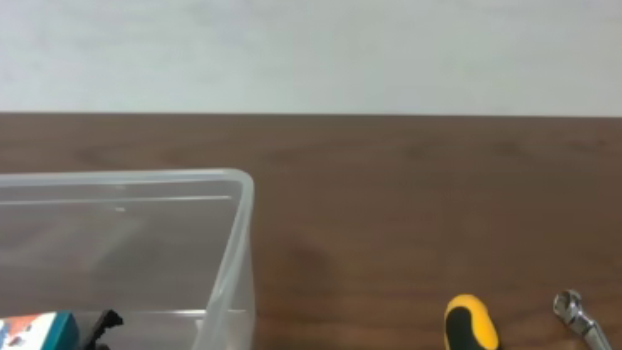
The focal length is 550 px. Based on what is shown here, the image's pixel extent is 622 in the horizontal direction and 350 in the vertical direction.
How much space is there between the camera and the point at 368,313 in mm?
341

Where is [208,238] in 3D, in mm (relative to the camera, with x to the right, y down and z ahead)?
(-55, 35, 310)

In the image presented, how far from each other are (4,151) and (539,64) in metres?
0.56

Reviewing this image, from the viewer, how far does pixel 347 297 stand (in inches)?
14.06

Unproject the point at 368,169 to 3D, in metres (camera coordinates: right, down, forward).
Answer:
(0.054, -0.005, 0.503)

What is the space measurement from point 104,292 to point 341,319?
0.15 m

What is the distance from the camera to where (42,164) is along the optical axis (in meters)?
0.56

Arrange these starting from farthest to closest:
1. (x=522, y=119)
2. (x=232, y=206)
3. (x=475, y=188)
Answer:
(x=522, y=119) > (x=475, y=188) > (x=232, y=206)

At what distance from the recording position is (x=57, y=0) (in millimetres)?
618

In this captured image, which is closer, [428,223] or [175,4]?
[428,223]

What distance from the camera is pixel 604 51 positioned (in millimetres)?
538

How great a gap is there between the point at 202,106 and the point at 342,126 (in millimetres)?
172

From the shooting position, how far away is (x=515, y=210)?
0.43 meters

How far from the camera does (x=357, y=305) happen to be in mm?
348

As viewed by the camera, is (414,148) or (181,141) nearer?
(414,148)

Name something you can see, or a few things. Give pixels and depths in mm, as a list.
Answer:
- container wall (232, 285): 226 mm

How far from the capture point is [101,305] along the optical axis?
0.37 metres

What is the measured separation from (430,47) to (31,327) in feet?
1.43
